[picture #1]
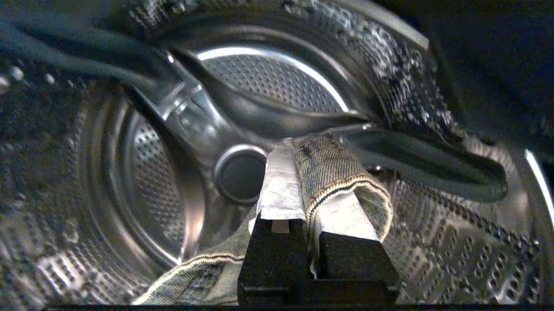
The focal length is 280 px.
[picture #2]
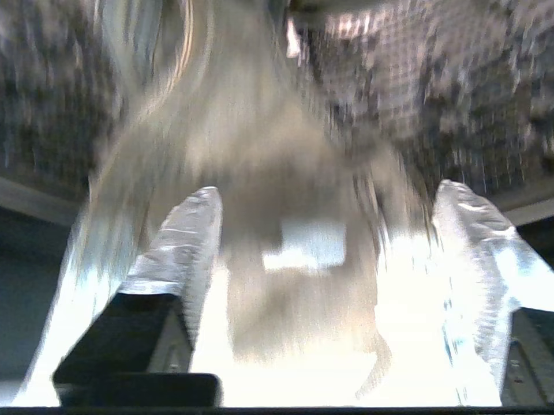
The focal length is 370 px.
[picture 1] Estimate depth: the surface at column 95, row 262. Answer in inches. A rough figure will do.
18
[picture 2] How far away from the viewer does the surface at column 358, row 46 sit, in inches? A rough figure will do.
18
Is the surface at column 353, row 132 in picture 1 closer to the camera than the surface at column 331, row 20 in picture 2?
No.
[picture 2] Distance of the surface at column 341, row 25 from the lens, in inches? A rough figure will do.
19
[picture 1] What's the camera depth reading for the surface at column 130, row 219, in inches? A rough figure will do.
20
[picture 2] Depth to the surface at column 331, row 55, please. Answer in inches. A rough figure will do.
18
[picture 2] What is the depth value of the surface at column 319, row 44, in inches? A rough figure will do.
19
